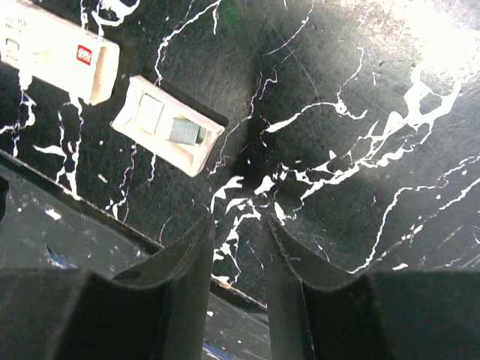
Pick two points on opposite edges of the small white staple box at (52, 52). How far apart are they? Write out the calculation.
Physical size ≈ 3.2 cm
Edge pixels: (40, 78), (68, 22)
Apparent size = √((68 − 40)² + (78 − 22)²) = 63 px
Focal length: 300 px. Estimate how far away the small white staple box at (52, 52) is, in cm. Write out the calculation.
Depth = focal length × physical size ÷ apparent size = 300 × 3.2 ÷ 63 = 15.2 cm
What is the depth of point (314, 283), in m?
0.069
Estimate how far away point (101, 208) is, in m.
0.211
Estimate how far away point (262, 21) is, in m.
0.136
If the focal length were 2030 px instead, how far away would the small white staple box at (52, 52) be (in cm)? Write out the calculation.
Depth = focal length × physical size ÷ apparent size = 2030 × 3.2 ÷ 63 = 103.1 cm
